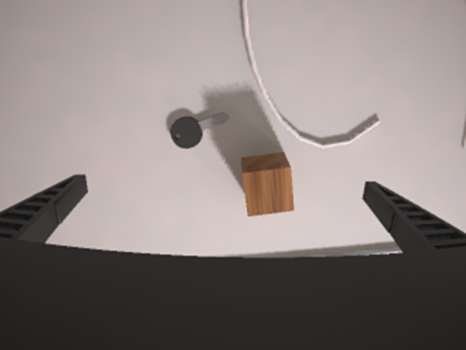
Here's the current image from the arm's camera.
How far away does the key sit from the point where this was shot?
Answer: ~21.7 cm
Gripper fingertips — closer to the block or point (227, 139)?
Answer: the block
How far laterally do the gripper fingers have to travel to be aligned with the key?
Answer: left 2.2 cm
